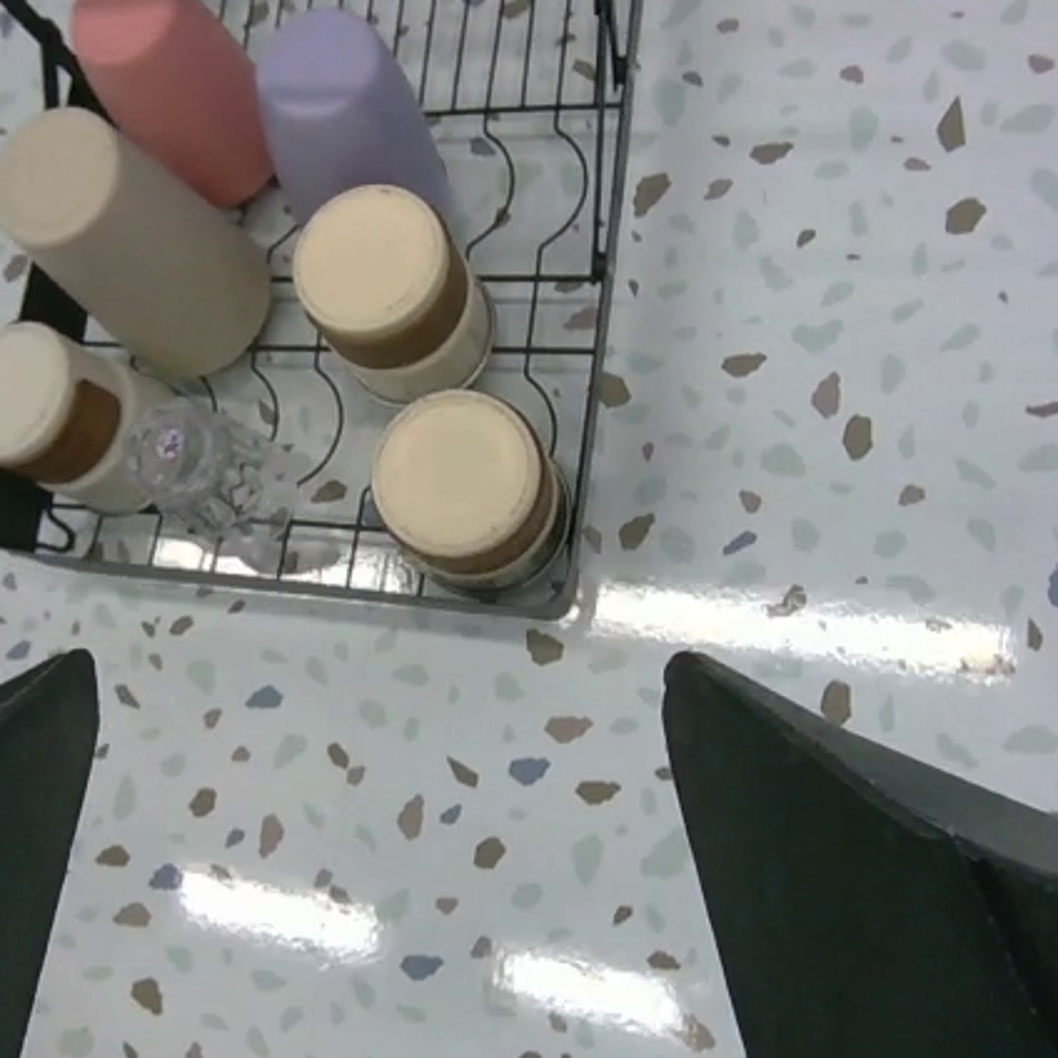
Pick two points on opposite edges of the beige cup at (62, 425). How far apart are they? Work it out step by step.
Actual span: about 6.3 cm
Opposite edges: (37, 479), (96, 353)
Span in pixels = sqrt((96 - 37)^2 + (479 - 353)^2) = 139 px
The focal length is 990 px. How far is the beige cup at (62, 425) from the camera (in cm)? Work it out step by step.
Depth = focal length * actual span / span in pixels = 990 * 6.3 / 139 = 44.9 cm
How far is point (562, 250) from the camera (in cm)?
48.8
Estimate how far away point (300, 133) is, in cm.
39.6
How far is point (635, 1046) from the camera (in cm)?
42.0
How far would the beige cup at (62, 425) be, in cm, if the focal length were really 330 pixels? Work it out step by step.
Depth = focal length * actual span / span in pixels = 330 * 6.3 / 139 = 15.0 cm
